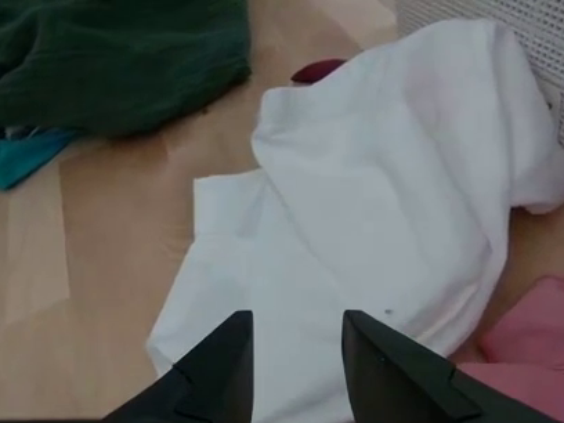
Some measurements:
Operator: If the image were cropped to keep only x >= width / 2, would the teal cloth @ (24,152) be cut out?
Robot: yes
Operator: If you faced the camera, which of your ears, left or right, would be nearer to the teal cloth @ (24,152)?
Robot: right
